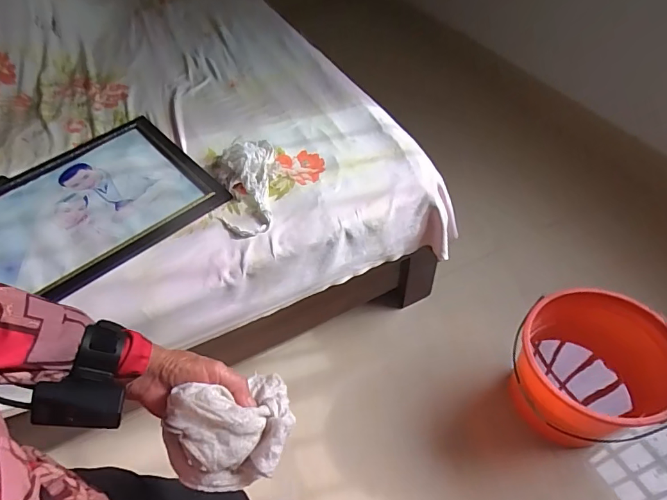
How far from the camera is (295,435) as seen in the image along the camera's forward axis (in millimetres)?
1167

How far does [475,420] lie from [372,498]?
32.5 centimetres

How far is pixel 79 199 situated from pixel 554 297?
3.819 feet

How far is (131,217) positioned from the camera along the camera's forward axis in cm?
101.4

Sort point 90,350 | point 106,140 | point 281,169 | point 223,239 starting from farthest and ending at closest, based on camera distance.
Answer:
point 106,140 > point 281,169 > point 223,239 > point 90,350

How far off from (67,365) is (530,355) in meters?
0.971

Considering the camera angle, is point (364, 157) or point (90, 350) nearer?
point (90, 350)

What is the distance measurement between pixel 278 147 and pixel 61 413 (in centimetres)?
88.7

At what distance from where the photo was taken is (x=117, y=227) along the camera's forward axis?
99.6 centimetres

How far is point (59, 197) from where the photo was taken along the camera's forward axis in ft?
3.535

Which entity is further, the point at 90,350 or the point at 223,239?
the point at 223,239

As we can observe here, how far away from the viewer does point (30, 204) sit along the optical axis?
41.64 inches

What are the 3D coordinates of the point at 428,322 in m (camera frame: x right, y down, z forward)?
(0.279, 0.216, 1.356)

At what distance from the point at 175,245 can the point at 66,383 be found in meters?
0.638

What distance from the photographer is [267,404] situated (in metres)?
0.412

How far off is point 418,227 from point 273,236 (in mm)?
356

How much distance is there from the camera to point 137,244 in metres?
0.966

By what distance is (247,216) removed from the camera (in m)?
0.987

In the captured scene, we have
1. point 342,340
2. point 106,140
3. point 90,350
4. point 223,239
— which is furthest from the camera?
point 342,340

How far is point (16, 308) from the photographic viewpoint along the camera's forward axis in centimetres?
34.6

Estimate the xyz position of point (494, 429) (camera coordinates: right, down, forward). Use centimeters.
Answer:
(39.7, 44.7, 115.1)

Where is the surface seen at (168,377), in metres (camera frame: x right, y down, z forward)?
(-0.151, 0.117, 0.397)

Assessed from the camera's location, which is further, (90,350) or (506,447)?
(506,447)
